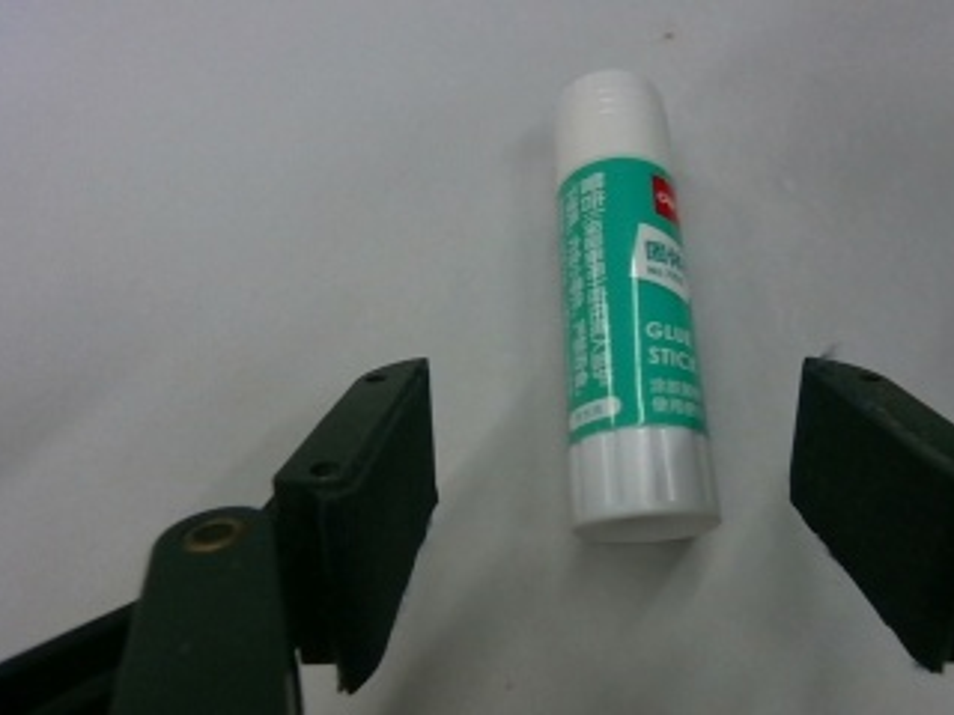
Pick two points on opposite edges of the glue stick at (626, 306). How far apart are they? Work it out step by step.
Physical size ≈ 2.3 cm
Endpoints: (565, 311), (690, 302)
Size in the image = √((690 − 565)² + (311 − 302)²) = 125 px
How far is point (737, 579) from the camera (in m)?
0.120
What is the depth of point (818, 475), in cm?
9.2
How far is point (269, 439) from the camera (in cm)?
12.6
